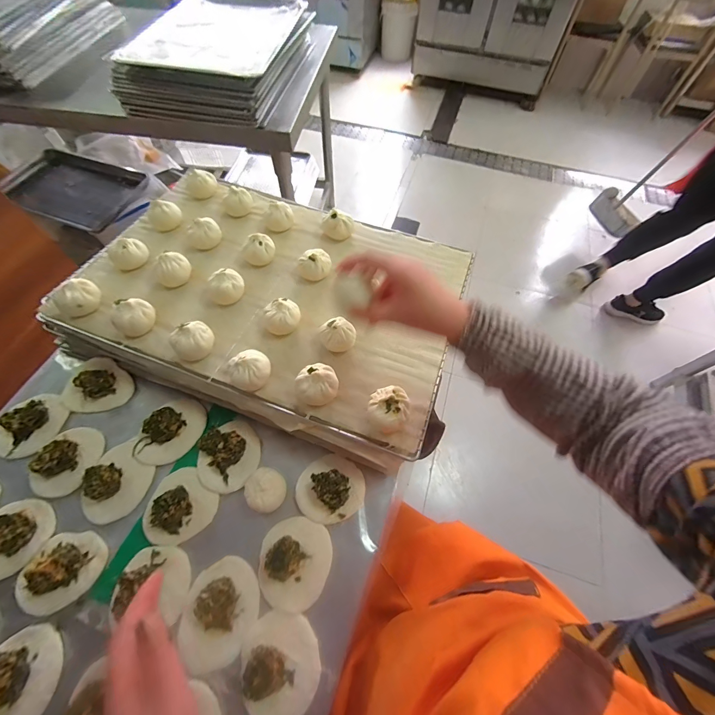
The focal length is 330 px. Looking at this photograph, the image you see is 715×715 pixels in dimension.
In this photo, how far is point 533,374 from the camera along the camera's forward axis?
12.40 inches

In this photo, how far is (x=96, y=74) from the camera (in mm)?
1243

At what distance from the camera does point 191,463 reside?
47.3 centimetres

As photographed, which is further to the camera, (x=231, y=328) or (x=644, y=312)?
(x=644, y=312)

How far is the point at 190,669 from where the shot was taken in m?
0.350

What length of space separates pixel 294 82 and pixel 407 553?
4.324 feet

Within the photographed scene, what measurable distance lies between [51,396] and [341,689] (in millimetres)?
576

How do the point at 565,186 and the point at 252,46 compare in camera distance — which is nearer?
the point at 252,46

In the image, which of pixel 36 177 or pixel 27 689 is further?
pixel 36 177

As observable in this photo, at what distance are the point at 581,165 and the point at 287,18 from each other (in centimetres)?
198.3

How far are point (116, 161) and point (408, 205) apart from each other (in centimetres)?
152.8

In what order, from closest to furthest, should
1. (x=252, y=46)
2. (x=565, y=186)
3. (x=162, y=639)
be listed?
(x=162, y=639) → (x=252, y=46) → (x=565, y=186)

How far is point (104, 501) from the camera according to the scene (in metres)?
0.441

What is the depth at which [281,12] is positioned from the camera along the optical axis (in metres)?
1.067

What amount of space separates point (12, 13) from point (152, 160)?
2.134 feet

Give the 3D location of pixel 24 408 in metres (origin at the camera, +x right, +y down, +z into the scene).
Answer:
(-0.491, 0.076, 0.482)

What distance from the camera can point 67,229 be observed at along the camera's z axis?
147.3cm

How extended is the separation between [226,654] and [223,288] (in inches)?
17.97

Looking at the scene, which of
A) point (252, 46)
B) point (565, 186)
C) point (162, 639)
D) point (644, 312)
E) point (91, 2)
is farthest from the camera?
point (565, 186)

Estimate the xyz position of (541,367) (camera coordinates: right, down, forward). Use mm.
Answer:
(177, 10, 314)

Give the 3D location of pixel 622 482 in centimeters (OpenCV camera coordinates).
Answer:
(21.4, 10.1, 26.4)

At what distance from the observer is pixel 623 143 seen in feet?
6.673

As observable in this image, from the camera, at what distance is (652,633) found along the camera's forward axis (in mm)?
175
